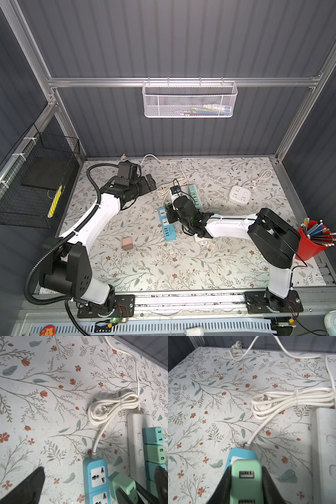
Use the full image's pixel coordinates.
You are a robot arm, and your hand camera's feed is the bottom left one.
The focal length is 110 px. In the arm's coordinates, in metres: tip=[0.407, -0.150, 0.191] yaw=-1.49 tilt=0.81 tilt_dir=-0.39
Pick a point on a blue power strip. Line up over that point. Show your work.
Blue power strip: at (95, 478)
Going straight down, the gripper lands at: (63, 452)
Error right in the image: about 0.065 m
Error up in the image: about -0.049 m
Image right, in the arm's axes = (cos(yaw), sin(yaw)) = (cos(-1.49), sin(-1.49)) = (0.081, -0.997)
Image up, in the arm's axes = (-sin(yaw), cos(yaw)) = (0.997, 0.081)
Move = error right * image right + error up * image up = 0.065 * (0.081, -0.997) + (-0.049) * (0.997, 0.081) = (-0.044, -0.069) m
New position = tip + move = (0.407, -0.150) + (-0.044, -0.069) = (0.363, -0.219) m
Distance to move = sqrt((-0.044)^2 + (-0.069)^2) = 0.082 m
Lined up to begin with (within 0.02 m)? 0.082 >= 0.02, so no
